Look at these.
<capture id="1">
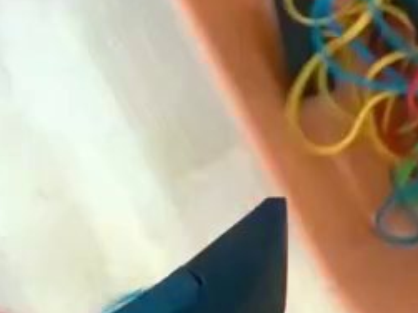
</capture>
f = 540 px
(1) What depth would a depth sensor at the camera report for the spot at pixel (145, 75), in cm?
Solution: Approximately 27.5 cm.
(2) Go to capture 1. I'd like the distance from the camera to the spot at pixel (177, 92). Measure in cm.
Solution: Approximately 27.1 cm.
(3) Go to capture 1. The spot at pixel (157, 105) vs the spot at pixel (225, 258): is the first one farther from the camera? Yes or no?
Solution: Yes.
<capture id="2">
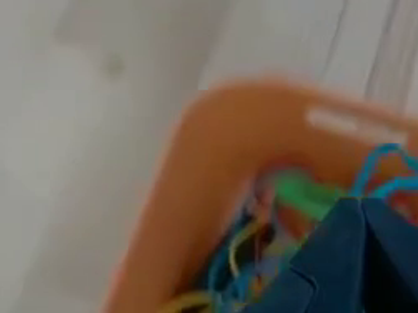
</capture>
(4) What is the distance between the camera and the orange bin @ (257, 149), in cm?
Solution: Approximately 27.3 cm.
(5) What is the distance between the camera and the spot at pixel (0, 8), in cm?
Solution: Approximately 34.6 cm.
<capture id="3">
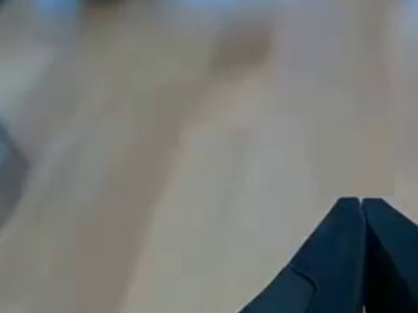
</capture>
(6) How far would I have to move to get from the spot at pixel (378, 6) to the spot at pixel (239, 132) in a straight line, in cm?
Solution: Approximately 18.5 cm.
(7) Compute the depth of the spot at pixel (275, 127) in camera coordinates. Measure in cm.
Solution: Approximately 36.1 cm.
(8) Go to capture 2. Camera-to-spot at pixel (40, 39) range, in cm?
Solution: Approximately 33.7 cm.
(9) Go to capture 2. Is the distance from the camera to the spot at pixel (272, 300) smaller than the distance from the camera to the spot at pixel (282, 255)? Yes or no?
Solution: Yes.
